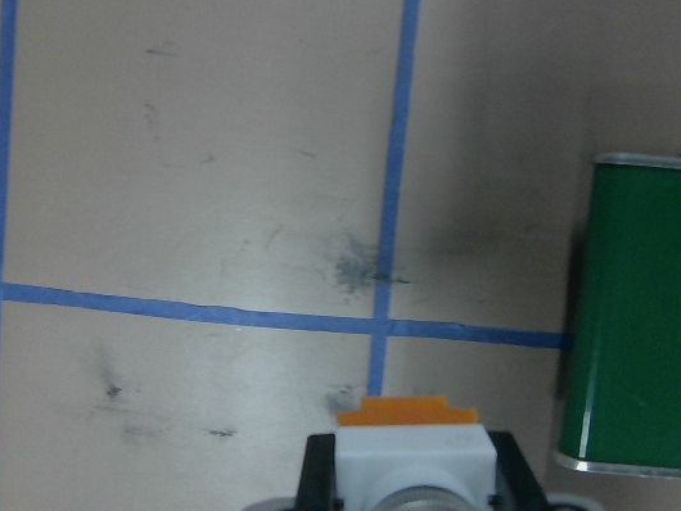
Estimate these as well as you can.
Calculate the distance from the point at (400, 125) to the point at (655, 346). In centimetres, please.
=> Approximately 18.7 cm.
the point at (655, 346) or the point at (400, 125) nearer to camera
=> The point at (655, 346).
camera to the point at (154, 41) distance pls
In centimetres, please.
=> Approximately 36.2 cm.
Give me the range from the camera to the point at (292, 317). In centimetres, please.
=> Approximately 37.3 cm.
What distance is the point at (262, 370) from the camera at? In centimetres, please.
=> Approximately 37.7 cm.
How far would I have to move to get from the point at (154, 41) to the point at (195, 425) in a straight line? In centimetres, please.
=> Approximately 23.9 cm.
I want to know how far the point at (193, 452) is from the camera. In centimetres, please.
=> Approximately 38.4 cm.
